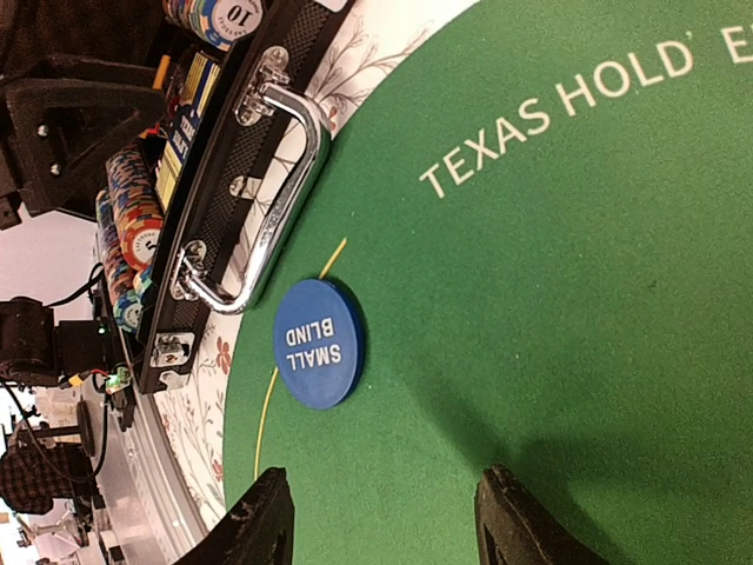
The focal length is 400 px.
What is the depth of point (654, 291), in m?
0.08
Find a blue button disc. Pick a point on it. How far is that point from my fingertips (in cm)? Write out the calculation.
Where the fingertips would meet: pixel (383, 485), depth ≈ 9.3 cm
Blue button disc: pixel (320, 346), depth ≈ 14.2 cm
Forward = object depth − fingertip depth = 14.2 − 9.3 = 4.9 cm
Right of the fingertips ≈ -2.2 cm
Down from the fingertips ≈ -2.9 cm
Straight-line distance = √(forward² + right² + down²) = √(4.9² + (-2.2)² + (-2.9)²) = 6.1 cm
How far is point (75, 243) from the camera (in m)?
0.50
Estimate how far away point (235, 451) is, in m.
0.19
